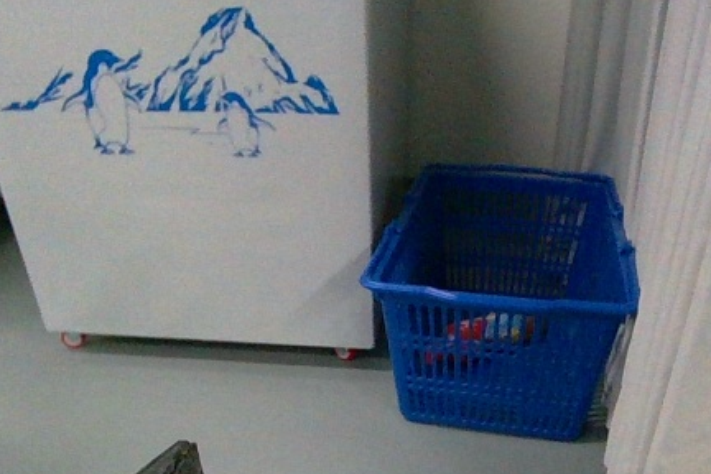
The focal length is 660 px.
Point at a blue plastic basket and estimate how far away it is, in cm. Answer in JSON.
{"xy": [471, 341], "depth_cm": 82.2}
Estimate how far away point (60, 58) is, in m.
0.767
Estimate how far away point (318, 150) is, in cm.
80.3
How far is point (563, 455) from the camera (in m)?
0.871
